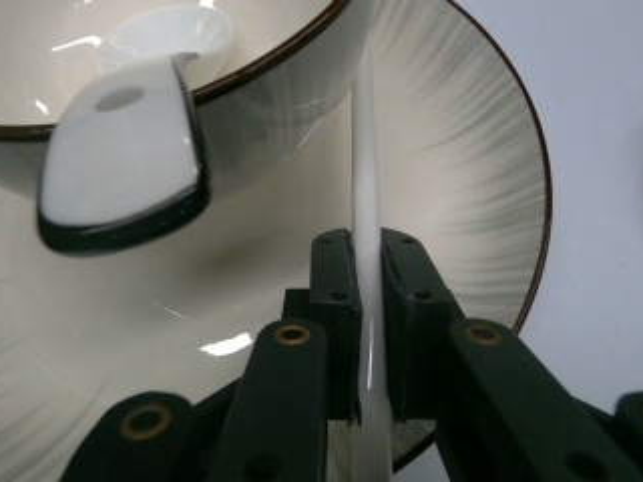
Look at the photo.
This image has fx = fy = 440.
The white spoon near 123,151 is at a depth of 1.8 in.
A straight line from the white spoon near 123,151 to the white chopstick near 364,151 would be 3.1 in long.
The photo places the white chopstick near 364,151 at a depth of 4.6 in.
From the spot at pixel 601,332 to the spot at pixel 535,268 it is 1.7 in.
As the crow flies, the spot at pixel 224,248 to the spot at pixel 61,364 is 2.1 in.
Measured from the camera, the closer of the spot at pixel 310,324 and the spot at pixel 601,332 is the spot at pixel 310,324.
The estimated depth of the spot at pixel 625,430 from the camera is 2.2 in.
